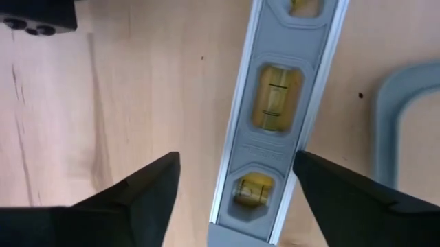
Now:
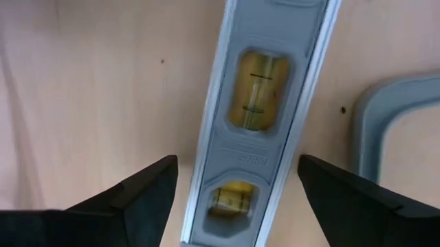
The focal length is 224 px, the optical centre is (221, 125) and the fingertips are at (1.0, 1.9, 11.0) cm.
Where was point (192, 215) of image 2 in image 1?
[219, 200]
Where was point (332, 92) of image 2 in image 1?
[348, 80]
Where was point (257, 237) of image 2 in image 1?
[274, 223]
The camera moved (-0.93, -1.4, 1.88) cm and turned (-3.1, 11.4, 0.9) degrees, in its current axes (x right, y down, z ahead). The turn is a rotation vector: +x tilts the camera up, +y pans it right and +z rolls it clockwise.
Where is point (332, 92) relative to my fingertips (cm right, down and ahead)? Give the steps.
Same point in image 1: (348, 80)
Lens distortion: small
Without the rotation = (348, 80) rotated by (3.1, -11.4, -0.9) degrees = (295, 70)
Parallax in x = 295 - 332 = -37 px
Pixels from centre = 295 - 221 = 74 px
Depth = (focal length * move right - pixels from centre * move ahead) / parallax = (224 * (-0.93) - 74 * 1.88) / (-37) = (-208.32 - 139.12) / (-37) = -347.44 / (-37) = 9.4 cm
Right of the camera = (x - centre x) * depth / focal length = (332 - 221) * 9.4 / 224 = 4.7 cm
Down from the camera = (y - centre y) * depth / focal length = (92 - 125) * 9.4 / 224 = -1.4 cm
Offset = (right, down, depth) - fingertips = (4.7, -1.4, 9.4) - (1.0, 1.9, 11.0) = (3.7, -3.3, -1.6) cm
Between the fingers? no
